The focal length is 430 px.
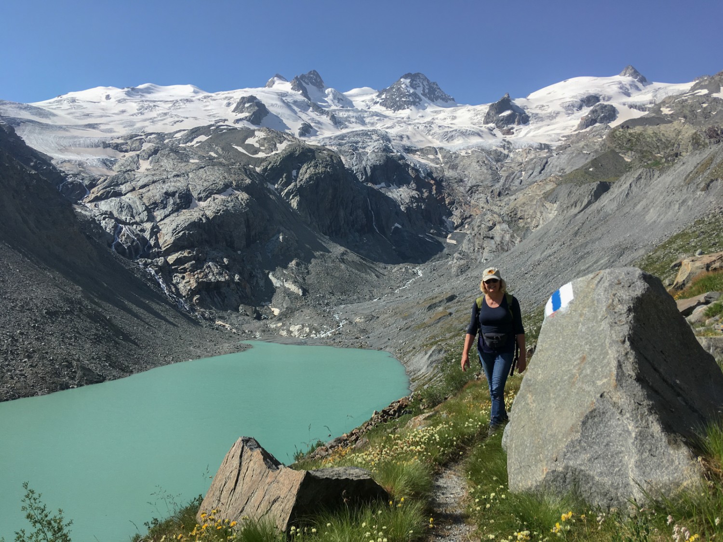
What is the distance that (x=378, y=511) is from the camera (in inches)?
194

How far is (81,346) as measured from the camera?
1884 inches

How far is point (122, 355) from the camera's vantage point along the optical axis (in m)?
51.1

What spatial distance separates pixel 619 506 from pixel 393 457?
3.93 metres

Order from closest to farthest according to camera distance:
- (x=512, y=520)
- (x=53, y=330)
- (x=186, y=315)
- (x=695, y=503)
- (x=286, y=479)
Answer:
(x=695, y=503), (x=512, y=520), (x=286, y=479), (x=53, y=330), (x=186, y=315)

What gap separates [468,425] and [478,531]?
3.84 meters

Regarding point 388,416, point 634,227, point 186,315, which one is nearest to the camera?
point 388,416

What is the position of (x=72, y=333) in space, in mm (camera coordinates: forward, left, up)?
(48562, 32385, -7023)

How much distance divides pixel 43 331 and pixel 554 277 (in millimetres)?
60508

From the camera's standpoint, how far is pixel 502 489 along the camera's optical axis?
5.44m

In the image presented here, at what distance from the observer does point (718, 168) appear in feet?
172

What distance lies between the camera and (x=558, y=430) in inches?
190

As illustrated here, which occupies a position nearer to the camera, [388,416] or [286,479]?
[286,479]

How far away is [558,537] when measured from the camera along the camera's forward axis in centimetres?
396

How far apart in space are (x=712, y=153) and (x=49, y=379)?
8187cm

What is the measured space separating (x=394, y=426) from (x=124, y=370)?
1793 inches

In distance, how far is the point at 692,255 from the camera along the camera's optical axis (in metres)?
33.1

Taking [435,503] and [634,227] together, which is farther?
[634,227]

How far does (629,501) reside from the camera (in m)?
4.07

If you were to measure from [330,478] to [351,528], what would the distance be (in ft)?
2.39

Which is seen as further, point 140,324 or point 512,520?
point 140,324

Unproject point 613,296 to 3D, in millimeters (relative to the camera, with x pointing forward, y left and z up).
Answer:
(5020, -2917, -290)

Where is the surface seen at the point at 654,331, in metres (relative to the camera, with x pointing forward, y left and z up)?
(4.89, -3.31, -0.68)
